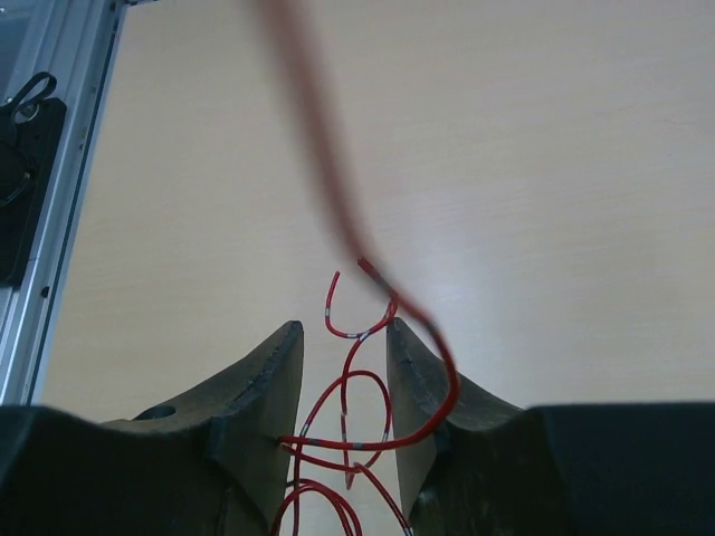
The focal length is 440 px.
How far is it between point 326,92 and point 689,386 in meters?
0.339

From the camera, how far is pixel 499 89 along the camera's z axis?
0.353 meters

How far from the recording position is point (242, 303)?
0.317 metres

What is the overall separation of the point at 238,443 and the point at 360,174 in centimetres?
29.9

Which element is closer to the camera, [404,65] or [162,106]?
[404,65]

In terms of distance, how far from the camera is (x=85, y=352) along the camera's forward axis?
0.325 metres

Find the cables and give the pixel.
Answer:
[341,441]

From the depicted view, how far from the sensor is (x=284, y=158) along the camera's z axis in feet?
1.195

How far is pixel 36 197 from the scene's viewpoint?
1.253 ft

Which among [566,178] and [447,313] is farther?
[566,178]

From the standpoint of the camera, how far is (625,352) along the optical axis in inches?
10.21

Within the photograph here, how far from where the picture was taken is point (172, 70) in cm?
43.4

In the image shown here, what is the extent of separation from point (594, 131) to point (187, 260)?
322 millimetres

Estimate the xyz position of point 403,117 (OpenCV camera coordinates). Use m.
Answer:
(0.036, -0.125, 0.359)

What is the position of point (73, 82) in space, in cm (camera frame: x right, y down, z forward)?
(-29.3, -19.3, 44.6)

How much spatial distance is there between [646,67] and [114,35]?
20.68 inches

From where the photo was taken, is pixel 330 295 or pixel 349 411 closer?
pixel 349 411

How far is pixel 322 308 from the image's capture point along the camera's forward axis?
0.305m
